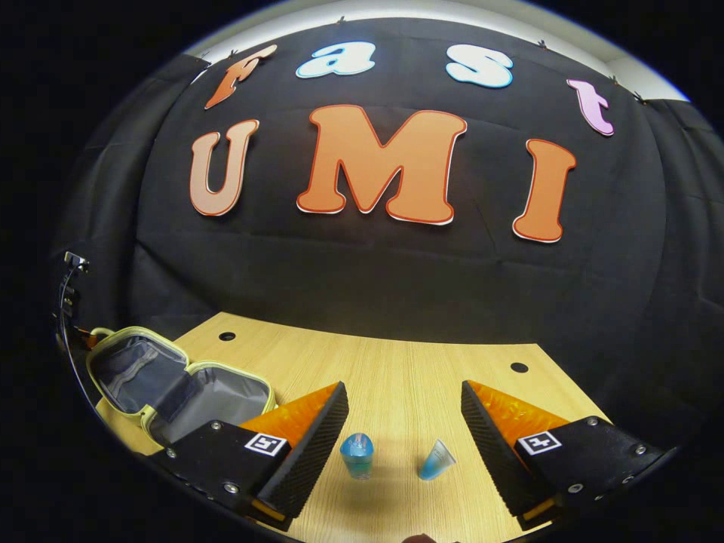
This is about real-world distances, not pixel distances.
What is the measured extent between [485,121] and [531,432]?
62.4 centimetres

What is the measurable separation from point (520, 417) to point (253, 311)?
75.2 centimetres

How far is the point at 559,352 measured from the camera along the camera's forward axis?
1.885 feet

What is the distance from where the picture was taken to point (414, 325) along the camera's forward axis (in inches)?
24.66

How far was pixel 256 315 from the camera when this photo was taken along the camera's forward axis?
0.70m

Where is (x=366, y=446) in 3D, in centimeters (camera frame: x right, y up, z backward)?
(-0.5, -22.2, -20.7)

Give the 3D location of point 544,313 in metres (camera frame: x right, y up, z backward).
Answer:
(0.522, -0.137, -0.545)

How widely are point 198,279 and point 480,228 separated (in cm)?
86.3

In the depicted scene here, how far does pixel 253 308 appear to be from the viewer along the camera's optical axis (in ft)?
2.28

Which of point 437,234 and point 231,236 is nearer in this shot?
point 437,234

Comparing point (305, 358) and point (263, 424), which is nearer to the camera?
point (263, 424)

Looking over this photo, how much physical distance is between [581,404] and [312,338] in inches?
29.56

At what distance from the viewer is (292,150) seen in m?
0.51

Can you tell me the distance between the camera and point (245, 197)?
22.34 inches

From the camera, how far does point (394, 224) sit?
0.53 metres

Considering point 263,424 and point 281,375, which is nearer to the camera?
point 263,424

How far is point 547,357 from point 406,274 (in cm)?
53.2

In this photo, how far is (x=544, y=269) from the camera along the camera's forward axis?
50.2 cm

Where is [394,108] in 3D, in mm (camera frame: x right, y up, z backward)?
(53, 423, -435)

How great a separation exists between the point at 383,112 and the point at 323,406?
59.6 centimetres

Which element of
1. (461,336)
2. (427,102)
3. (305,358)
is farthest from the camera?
(461,336)

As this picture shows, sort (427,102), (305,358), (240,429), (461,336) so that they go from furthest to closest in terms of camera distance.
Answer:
(461,336), (305,358), (427,102), (240,429)

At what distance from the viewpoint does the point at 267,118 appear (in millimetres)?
488
